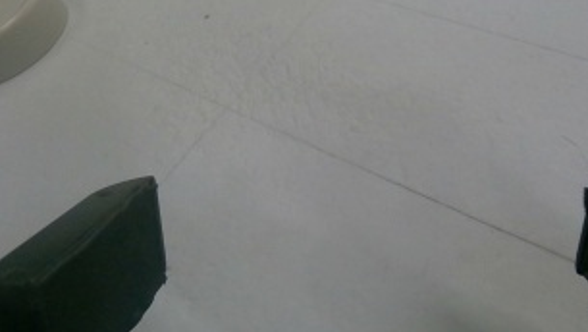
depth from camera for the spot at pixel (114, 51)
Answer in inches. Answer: 9.0 in
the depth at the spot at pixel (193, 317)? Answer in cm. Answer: 14.7 cm
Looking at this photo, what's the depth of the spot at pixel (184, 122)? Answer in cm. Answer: 19.3 cm
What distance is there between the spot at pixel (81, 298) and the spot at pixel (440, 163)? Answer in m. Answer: 0.133 m
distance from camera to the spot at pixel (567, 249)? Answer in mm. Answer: 135 mm
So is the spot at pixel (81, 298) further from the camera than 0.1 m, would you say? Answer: no
